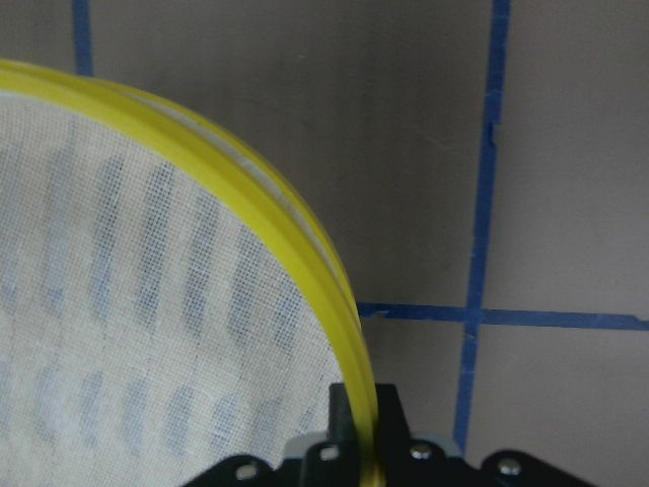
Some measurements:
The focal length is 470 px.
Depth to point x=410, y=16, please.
263 millimeters or so.
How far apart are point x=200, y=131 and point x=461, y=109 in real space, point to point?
approx 190 millimeters
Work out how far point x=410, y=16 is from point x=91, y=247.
Just about 207 millimeters.
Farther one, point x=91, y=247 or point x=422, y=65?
Point x=422, y=65, I'd say.
